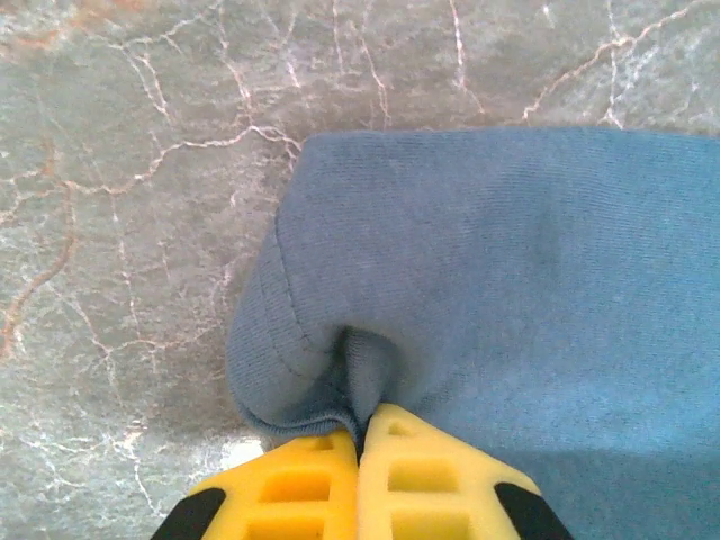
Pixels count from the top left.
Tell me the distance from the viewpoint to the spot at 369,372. Close to 0.088 m.
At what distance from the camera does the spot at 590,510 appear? Approximately 0.099 m.
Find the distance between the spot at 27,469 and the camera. The camera is 0.096 m from the spot at 27,469.
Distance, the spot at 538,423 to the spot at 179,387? My estimate is 0.077 m.
